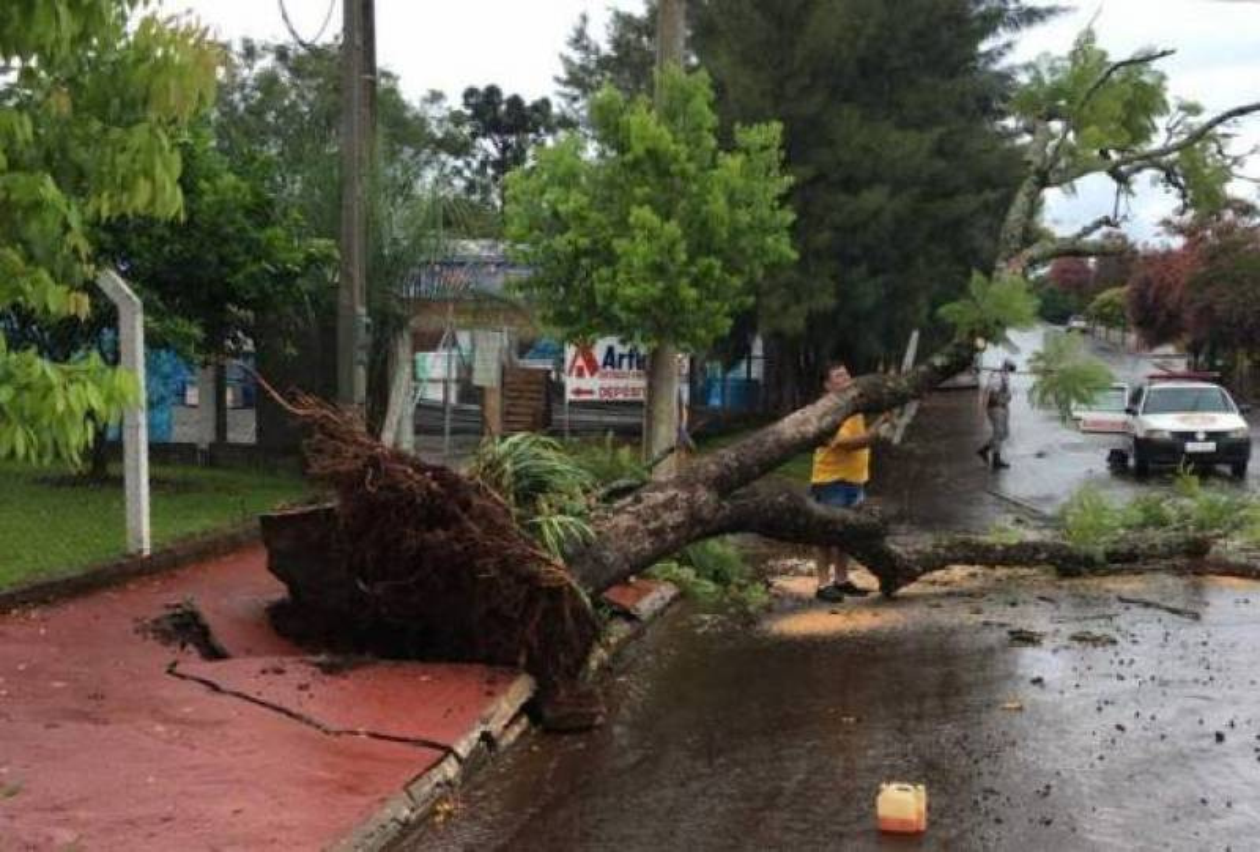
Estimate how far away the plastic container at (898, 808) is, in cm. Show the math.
Edges: (874, 808), (928, 808)
True size: about 21.5 cm
Size in the image = 928 - 874 = 54 px
Focal length: about 1390 px
Distance = focal length * true size / size in the image = 1390 * 21.5 / 54 = 553.4 cm
